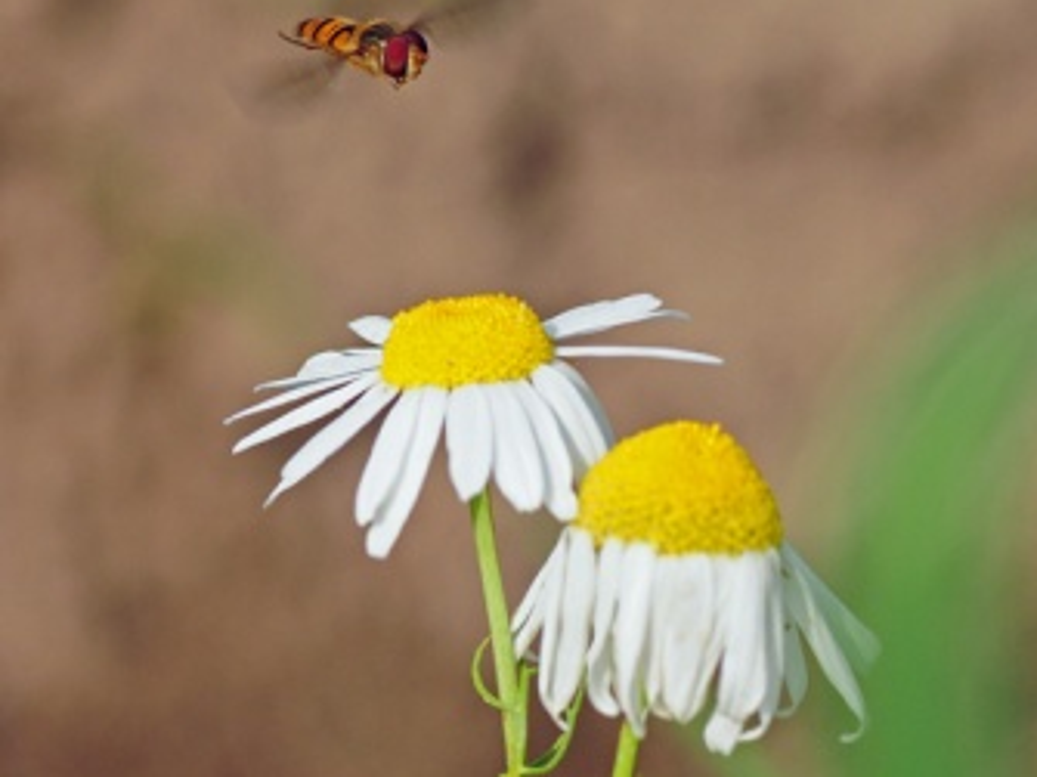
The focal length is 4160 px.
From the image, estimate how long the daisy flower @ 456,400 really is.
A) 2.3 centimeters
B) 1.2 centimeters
A
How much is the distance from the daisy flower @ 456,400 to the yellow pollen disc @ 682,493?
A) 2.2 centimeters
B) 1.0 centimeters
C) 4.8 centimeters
A
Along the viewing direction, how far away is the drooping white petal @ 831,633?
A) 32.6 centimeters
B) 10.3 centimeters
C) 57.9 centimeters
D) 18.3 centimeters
D
